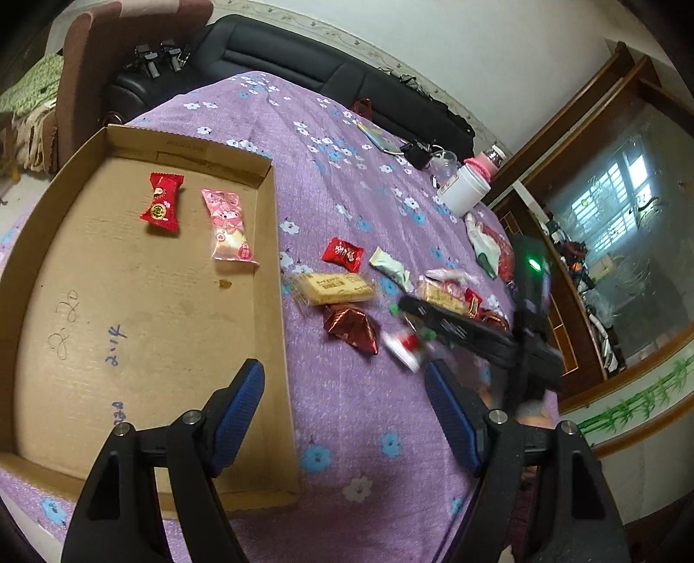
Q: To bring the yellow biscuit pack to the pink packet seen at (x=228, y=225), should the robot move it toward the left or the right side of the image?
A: left
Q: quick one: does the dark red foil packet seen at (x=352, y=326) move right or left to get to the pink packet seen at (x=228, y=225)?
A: left
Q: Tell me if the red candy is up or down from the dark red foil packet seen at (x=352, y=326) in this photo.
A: up
